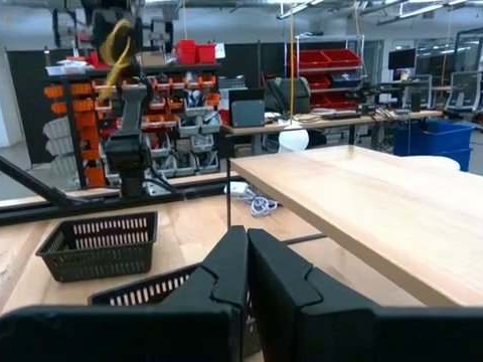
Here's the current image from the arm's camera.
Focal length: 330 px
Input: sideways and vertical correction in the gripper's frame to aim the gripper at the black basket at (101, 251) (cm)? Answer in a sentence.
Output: The alignment correction needed for the black basket at (101, 251) in the gripper frame is 16.0 centimeters left and 18.1 centimeters down.
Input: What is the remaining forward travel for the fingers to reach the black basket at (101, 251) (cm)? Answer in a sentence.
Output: In the gripper's forward direction, the gap from the tips to the black basket at (101, 251) measures 27.3 centimeters.
